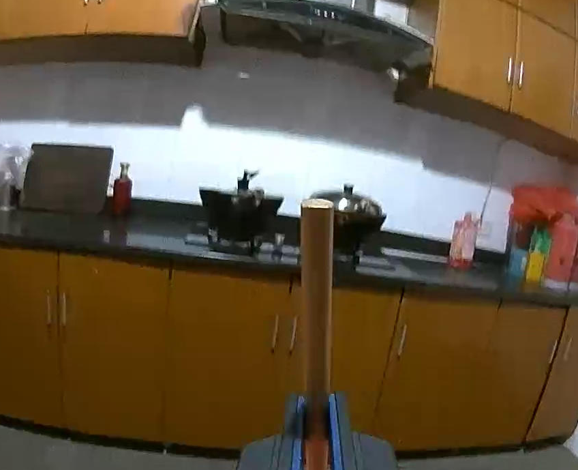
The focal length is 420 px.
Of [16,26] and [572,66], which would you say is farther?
[572,66]

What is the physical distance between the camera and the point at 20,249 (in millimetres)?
1188

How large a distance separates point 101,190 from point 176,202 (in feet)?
1.121

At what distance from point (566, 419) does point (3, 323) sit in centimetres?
246.8

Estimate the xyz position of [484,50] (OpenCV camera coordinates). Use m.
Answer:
(0.795, -0.809, 1.524)

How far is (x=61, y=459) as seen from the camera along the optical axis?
117.9 centimetres

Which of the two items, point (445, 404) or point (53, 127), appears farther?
point (53, 127)

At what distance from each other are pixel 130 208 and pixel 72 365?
0.744 m

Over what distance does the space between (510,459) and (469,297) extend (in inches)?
34.33

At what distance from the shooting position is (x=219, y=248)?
137.1 cm

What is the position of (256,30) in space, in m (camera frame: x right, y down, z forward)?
(-0.139, -0.831, 1.558)

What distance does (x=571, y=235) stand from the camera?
1.657 metres

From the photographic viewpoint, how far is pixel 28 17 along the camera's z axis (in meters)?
1.274

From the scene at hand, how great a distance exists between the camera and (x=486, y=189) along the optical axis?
6.520 ft

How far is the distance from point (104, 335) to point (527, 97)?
1918 mm

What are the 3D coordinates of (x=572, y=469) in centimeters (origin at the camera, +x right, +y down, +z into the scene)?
(135.1, 106.8, 143.1)

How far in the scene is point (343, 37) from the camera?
1513 mm

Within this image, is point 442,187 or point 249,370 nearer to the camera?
point 249,370

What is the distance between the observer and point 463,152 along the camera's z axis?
195.0cm

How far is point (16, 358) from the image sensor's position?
1224 millimetres

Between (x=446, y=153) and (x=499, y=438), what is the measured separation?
1369mm
